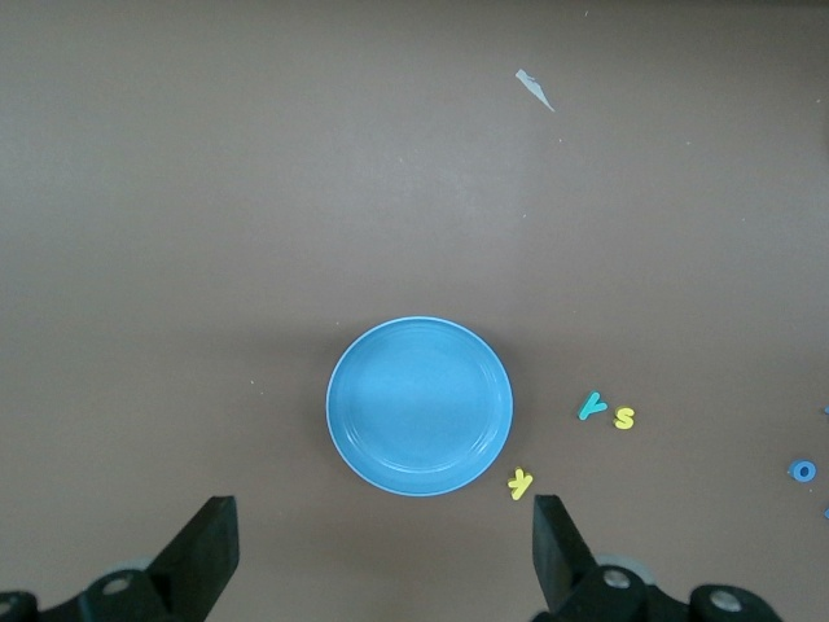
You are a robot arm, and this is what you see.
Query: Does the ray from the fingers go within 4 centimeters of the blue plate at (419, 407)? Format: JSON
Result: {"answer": false}
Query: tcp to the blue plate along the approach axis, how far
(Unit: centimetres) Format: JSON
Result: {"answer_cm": 38.2}
